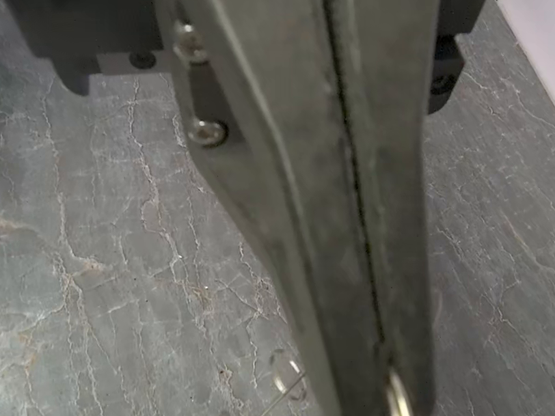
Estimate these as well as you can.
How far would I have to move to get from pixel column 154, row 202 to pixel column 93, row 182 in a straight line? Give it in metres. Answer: About 0.052 meters.
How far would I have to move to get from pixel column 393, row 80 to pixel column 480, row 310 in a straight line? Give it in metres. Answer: About 0.434 meters.
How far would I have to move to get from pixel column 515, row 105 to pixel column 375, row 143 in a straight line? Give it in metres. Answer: About 0.668 meters.
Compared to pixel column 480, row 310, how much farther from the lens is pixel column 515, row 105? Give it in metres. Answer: That's about 0.191 meters.
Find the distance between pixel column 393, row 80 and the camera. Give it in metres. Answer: Maybe 0.061 meters.
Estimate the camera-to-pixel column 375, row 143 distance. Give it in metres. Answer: It's 0.060 meters away.
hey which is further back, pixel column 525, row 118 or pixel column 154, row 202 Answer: Pixel column 525, row 118 is further away.
